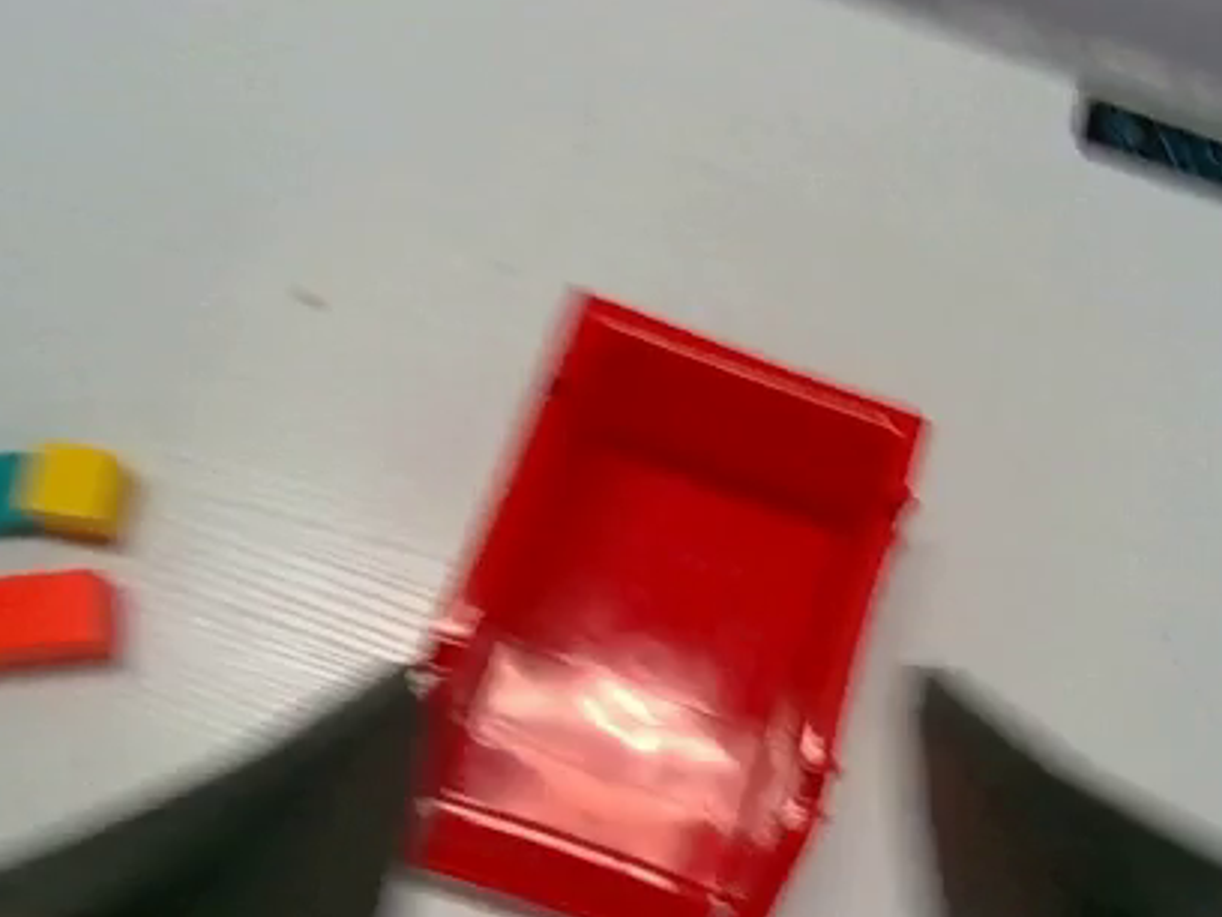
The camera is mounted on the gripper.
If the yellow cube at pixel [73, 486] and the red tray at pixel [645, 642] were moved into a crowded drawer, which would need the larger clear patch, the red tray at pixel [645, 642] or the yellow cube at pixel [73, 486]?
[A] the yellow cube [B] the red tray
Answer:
[B]
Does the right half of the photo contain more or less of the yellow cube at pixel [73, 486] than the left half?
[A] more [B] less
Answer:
[B]
